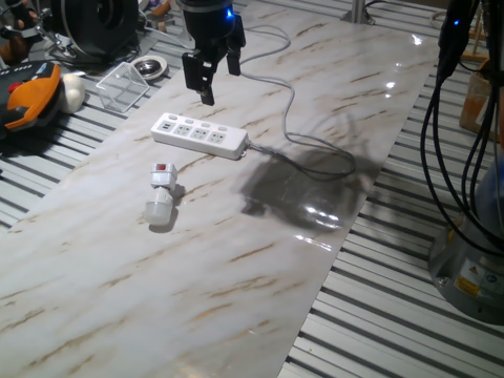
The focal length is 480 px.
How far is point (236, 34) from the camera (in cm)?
82.1
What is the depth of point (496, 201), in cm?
67.4
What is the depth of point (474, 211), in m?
0.694
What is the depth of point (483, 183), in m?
0.694
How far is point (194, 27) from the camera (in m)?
0.723
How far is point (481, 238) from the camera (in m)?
0.687
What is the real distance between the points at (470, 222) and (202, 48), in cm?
48.0
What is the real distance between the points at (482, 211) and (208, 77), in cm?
46.2
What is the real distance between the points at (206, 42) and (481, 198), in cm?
46.9
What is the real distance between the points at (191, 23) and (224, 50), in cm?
8.4
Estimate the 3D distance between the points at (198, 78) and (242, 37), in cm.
13.2
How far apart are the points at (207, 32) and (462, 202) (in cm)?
45.9
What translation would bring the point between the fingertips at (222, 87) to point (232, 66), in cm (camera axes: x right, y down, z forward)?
1.7, -4.0, 1.2
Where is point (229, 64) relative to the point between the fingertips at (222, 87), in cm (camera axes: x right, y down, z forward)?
1.1, -4.3, 1.2
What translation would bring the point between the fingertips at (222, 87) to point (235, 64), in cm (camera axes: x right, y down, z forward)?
2.3, -4.2, 0.5
